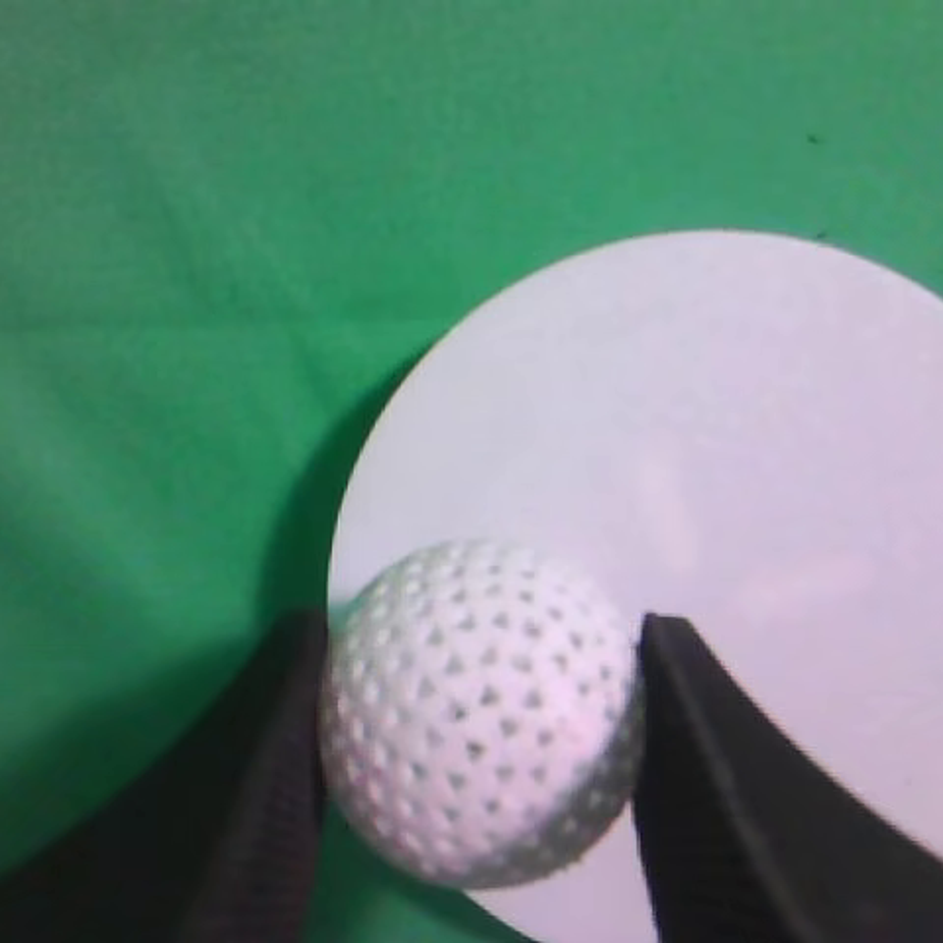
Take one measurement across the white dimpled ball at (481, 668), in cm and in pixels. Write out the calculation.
True size ~ 3.7 cm
Opposite edges: (481, 541), (481, 888)
Apparent size = 888 - 541 = 347 px
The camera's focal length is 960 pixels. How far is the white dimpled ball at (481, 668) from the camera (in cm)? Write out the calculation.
Distance = focal length * true size / apparent size = 960 * 3.7 / 347 = 10.2 cm
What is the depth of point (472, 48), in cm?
17.2
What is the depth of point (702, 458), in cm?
15.7
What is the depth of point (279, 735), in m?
0.09
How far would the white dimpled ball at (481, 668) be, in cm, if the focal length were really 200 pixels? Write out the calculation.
Distance = focal length * true size / apparent size = 200 * 3.7 / 347 = 2.1 cm
